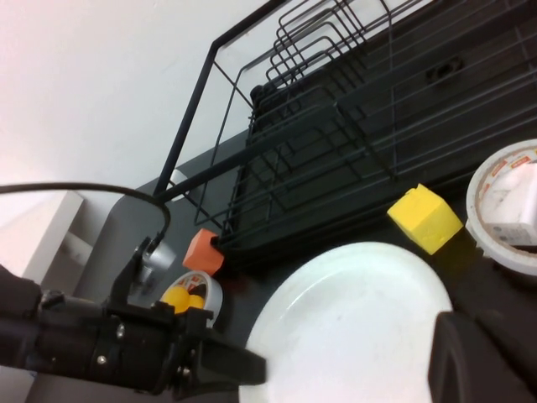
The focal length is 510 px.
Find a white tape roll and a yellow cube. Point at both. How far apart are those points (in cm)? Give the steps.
White tape roll: at (517, 154), depth ≈ 37.6 cm
Yellow cube: at (420, 213), depth ≈ 39.5 cm
Difference in the image plane ≈ 7.7 cm
Depth difference = 39.5 − 37.6 = 1.9 cm
Total distance = √(difference in the image plane² + depth difference²) = √(7.7² + 1.9²) = 7.9 cm
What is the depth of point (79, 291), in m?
0.827
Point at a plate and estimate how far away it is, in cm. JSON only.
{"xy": [344, 331], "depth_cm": 41.0}
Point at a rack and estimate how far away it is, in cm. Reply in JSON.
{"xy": [451, 88], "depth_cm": 50.2}
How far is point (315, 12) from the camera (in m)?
0.672
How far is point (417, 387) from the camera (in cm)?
34.1
